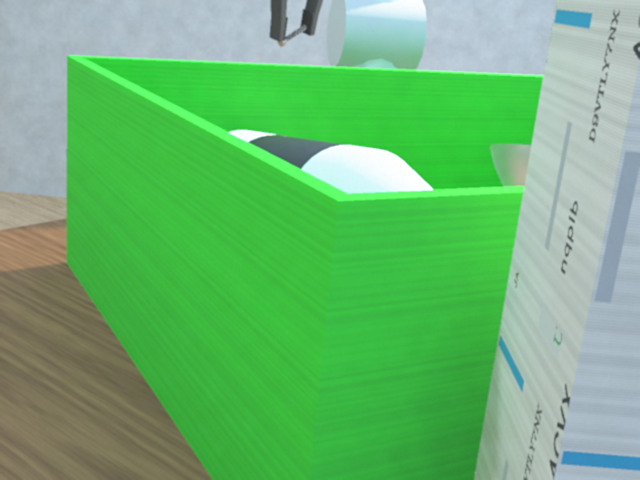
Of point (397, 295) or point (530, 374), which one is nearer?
point (530, 374)

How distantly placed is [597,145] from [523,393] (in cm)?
6.2

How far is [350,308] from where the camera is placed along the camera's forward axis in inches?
8.35

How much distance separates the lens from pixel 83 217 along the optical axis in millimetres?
438

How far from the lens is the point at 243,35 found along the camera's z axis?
298.7 cm

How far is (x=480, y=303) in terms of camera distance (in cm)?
23.4

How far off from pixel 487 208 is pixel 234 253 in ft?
0.268

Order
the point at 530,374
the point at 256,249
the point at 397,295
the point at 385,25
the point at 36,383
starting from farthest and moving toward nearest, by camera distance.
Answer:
the point at 385,25, the point at 36,383, the point at 256,249, the point at 397,295, the point at 530,374

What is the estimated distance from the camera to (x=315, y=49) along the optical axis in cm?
299.4

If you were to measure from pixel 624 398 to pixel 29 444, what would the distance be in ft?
0.731

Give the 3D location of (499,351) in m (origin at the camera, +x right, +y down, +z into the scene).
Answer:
(0.046, 0.029, 0.211)

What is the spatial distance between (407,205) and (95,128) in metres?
0.238

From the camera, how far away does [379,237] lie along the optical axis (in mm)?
209

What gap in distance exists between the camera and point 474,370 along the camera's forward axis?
0.791 ft

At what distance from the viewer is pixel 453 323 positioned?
0.759ft

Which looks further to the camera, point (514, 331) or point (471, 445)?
point (471, 445)

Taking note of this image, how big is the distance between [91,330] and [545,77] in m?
0.275

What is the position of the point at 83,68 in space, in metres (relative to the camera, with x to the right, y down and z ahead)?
(-0.120, -0.087, 0.417)

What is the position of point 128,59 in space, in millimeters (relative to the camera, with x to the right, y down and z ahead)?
(-107, -101, 458)

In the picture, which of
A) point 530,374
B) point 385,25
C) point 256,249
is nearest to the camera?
point 530,374

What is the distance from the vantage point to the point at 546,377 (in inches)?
6.74

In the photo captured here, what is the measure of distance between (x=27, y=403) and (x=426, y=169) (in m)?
0.339
